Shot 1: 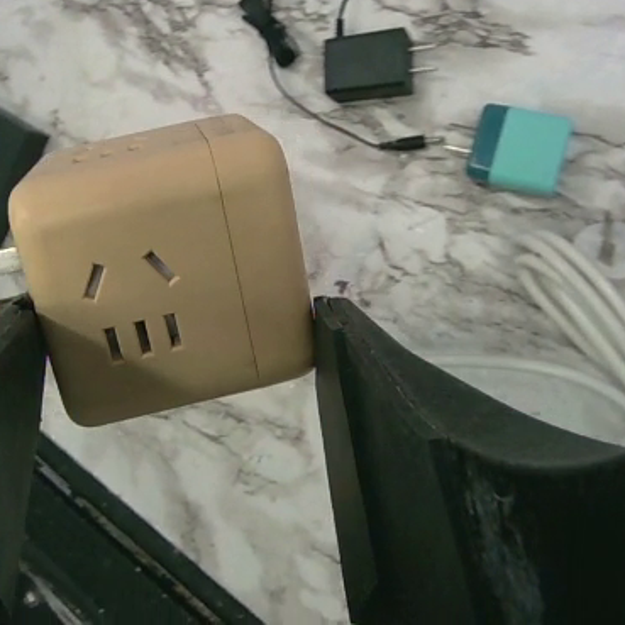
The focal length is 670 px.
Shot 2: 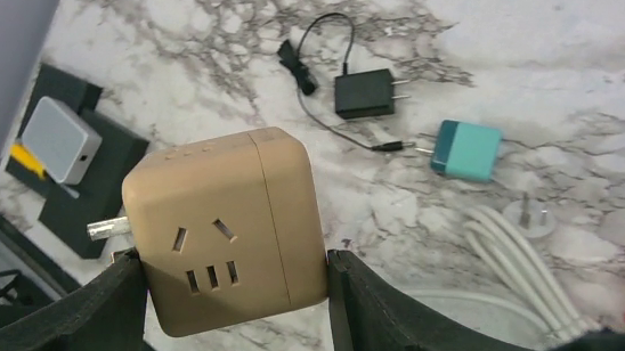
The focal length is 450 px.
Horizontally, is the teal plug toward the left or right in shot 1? right
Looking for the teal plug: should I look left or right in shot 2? right
